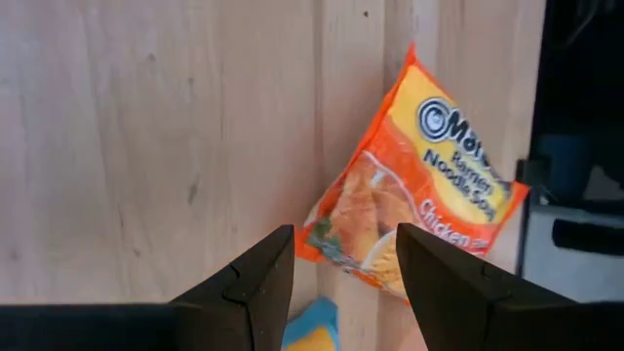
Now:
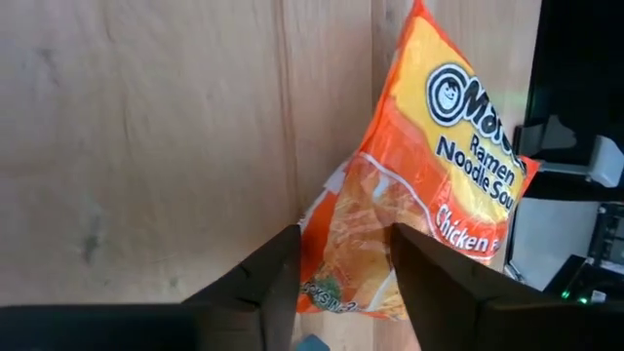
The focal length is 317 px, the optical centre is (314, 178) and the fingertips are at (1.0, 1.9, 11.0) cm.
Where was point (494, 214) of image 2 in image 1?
[475, 217]
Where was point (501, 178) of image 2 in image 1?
[481, 188]
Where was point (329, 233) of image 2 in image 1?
[338, 204]
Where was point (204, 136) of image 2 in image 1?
[263, 133]
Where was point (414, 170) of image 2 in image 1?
[404, 169]
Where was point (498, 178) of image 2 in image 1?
[478, 188]
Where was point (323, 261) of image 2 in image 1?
[331, 225]
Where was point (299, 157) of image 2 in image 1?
[325, 152]
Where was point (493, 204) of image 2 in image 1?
[474, 208]
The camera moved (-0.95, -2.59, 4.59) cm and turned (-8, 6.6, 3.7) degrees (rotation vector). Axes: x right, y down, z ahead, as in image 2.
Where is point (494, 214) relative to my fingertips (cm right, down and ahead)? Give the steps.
Same point in image 1: (475, 217)
Lens distortion: small
With the camera's turn undone = (475, 217) rotated by (8, -6.6, -3.7) degrees = (431, 163)
Parallax in x = 431 - 494 = -63 px
Pixels from centre = 431 - 314 = 117 px
Depth = (focal length · move right - pixels from centre · move ahead) / parallax = (317 · (-0.95) - 117 · 4.59) / (-63) = (-301.15 - 537.03) / (-63) = -838.18 / (-63) = 13.3 cm
Right of the camera = (x - centre x) · depth / focal length = (494 - 314) · 13.3 / 317 = 7.6 cm
Down from the camera = (y - centre y) · depth / focal length = (214 - 178) · 13.3 / 317 = 1.5 cm
From the fingertips = (right, down, depth) - fingertips = (7.6, 1.5, 13.3) - (1.0, 1.9, 11.0) = (6.6, -0.4, 2.3) cm
Between the fingers? no
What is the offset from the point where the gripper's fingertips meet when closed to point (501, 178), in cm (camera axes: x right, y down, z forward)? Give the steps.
Same point in image 1: (481, 188)
Lens distortion: small
With the camera's turn undone = (481, 188) rotated by (8, -6.6, -3.7) degrees = (437, 135)
Parallax in x = 437 - 501 = -64 px
Pixels from centre = 437 - 314 = 123 px
Depth = (focal length · move right - pixels from centre · move ahead) / parallax = (317 · (-0.95) - 123 · 4.59) / (-64) = (-301.15 - 564.57) / (-64) = -865.72 / (-64) = 13.5 cm
Right of the camera = (x - centre x) · depth / focal length = (501 - 314) · 13.5 / 317 = 8.0 cm
Down from the camera = (y - centre y) · depth / focal length = (178 - 178) · 13.5 / 317 = 0.0 cm
From the fingertips = (right, down, depth) - fingertips = (8.0, 0.0, 13.5) - (1.0, 1.9, 11.0) = (7.0, -1.9, 2.5) cm
Between the fingers? no
